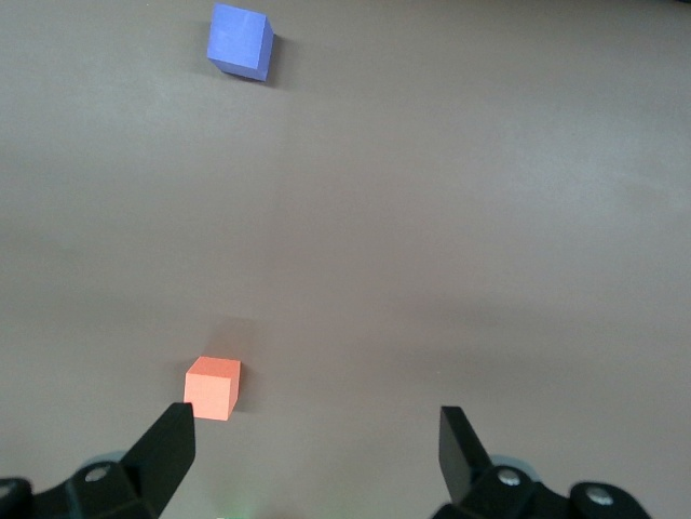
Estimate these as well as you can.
dist the spot at (x=167, y=337) to the spot at (x=466, y=77) (millimetres)?

Close to 550 millimetres.

How far into the scene is the spot at (x=72, y=480), counting from the camera (millimetres)?

104 millimetres, roughly.

How far off is the spot at (x=466, y=77) from whoever took this picture (millimetres)?

About 549 millimetres from the camera.

Could you estimate how far the spot at (x=655, y=106) is from the camera (millimetres)?

Roughly 564 millimetres.

What's the depth of the spot at (x=24, y=446) in this frame (millimetres)?

Looks like 627 millimetres.

Straight-line distance, the spot at (x=72, y=480) to the spot at (x=43, y=154) (millimetres)?

Looks like 591 millimetres.

